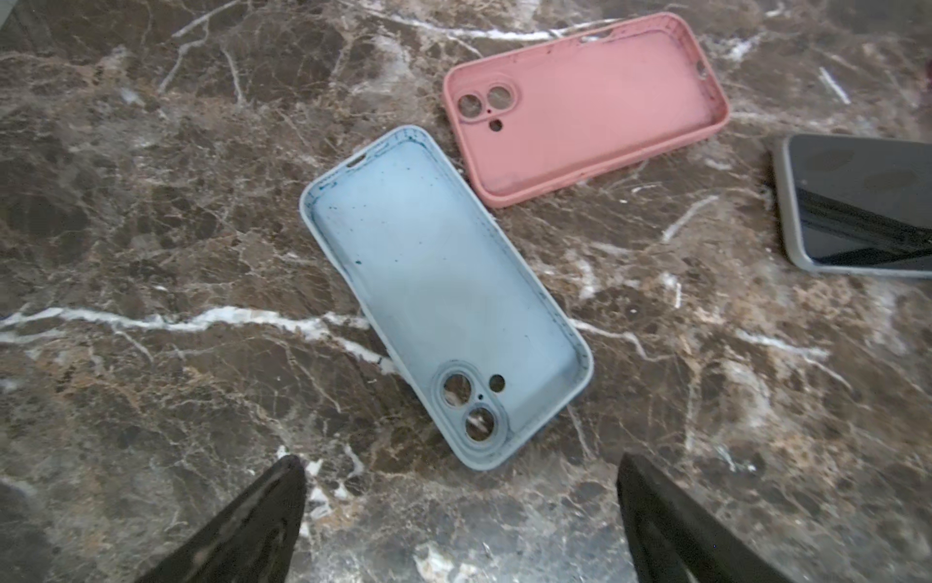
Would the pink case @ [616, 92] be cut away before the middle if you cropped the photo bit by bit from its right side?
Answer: yes
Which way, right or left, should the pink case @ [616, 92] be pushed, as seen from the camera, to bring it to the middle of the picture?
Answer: left
